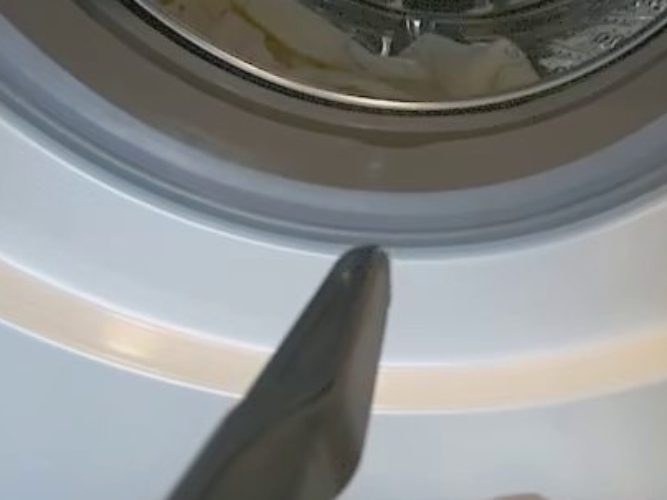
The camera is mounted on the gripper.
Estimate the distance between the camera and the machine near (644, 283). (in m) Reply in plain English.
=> In camera coordinates, the machine near (644, 283) has a depth of 0.307 metres.
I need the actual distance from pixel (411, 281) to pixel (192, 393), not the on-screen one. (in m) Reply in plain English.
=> Straight-line distance, pixel (411, 281) to pixel (192, 393): 0.107 metres.
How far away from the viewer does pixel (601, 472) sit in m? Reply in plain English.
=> The distance between the lens and pixel (601, 472) is 0.376 metres.
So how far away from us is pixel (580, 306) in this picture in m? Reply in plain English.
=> The depth at pixel (580, 306) is 0.323 metres.
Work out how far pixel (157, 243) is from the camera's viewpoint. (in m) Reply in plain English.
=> Measured from the camera, pixel (157, 243) is 0.339 metres away.
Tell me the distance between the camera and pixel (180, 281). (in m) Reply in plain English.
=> From where the picture was taken, pixel (180, 281) is about 0.351 metres away.
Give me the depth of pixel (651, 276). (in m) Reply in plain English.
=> From the lens, pixel (651, 276) is about 0.305 metres away.
